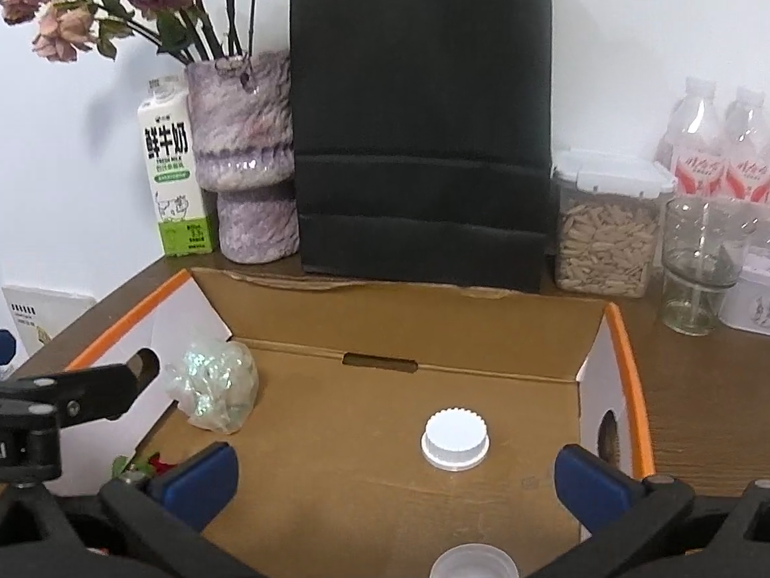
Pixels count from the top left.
The white ribbed cap at (455, 440) has a width of 4.1 cm.
The actual distance between the white ribbed cap at (455, 440) and the translucent cap at (474, 566) is close to 8.7 cm.
From the crumpled iridescent plastic wad at (215, 386) to the open cardboard box at (431, 303) it is 15.6 cm.
